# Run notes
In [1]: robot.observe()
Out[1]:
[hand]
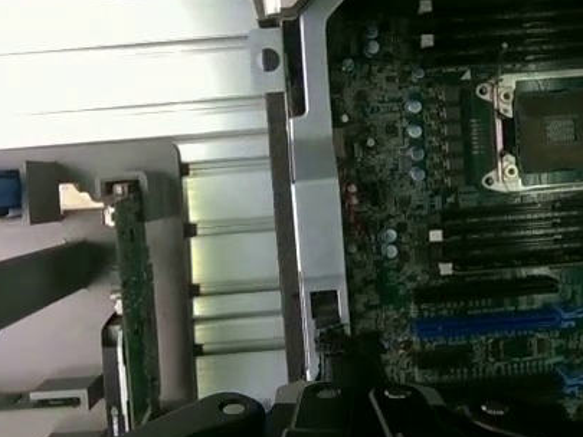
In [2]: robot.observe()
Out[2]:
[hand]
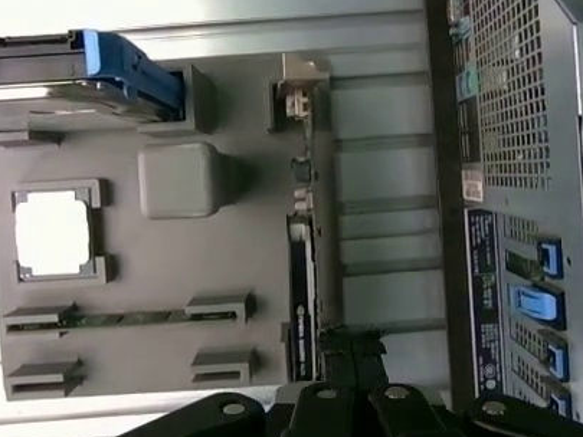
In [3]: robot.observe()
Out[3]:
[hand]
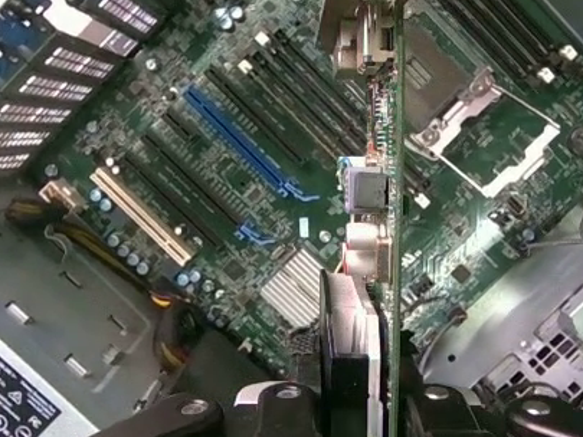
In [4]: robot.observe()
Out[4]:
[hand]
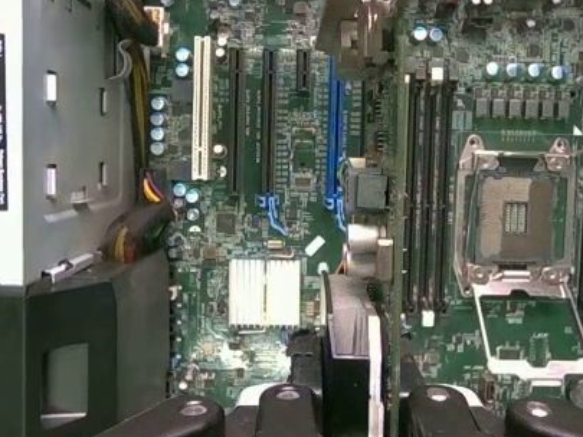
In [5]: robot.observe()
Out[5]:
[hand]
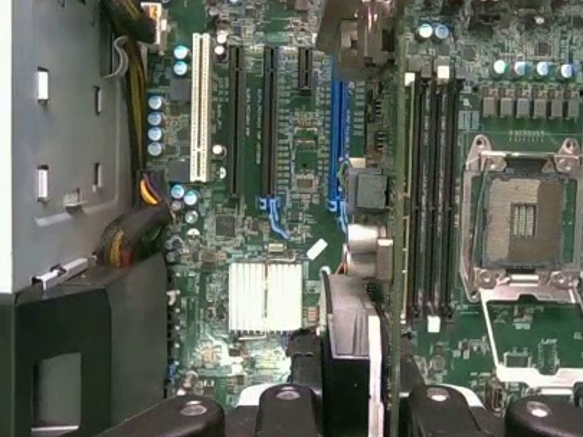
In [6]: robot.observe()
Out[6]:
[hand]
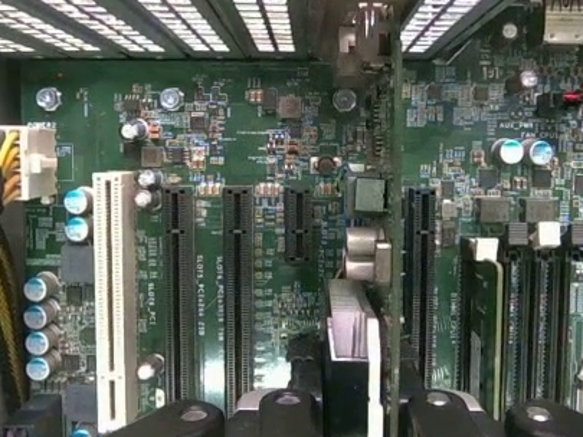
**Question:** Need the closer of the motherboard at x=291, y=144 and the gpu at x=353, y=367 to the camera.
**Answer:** gpu

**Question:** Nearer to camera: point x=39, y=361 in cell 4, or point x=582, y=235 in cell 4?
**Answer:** point x=39, y=361 in cell 4

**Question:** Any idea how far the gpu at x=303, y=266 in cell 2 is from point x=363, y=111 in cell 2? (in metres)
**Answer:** 0.123

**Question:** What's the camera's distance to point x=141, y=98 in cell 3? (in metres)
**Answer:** 0.384

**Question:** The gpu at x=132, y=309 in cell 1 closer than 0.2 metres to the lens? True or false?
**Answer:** false

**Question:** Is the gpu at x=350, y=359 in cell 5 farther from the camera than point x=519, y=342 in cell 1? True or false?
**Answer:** false

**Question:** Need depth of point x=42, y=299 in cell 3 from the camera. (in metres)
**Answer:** 0.308

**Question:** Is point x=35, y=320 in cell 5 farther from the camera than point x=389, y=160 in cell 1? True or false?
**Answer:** false

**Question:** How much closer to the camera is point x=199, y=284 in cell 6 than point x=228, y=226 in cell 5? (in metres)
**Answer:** 0.148

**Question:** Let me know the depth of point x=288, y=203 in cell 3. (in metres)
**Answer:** 0.390

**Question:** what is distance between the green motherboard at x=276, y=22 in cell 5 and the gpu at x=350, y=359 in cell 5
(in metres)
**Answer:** 0.258

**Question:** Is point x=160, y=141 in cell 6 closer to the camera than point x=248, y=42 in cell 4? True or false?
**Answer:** true

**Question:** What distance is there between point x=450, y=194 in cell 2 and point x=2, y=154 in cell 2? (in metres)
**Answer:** 0.280

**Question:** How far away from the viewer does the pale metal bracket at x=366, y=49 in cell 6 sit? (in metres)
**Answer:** 0.127

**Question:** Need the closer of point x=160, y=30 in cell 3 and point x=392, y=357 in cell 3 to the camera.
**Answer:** point x=392, y=357 in cell 3

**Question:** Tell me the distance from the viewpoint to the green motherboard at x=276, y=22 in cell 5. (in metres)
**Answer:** 0.334

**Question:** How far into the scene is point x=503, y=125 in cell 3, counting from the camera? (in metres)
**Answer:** 0.377

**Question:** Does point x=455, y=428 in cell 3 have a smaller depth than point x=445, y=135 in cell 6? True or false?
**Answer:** true

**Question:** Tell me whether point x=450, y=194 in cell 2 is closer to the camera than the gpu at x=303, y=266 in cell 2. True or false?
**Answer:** false

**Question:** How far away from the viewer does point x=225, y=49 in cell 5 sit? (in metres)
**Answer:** 0.332

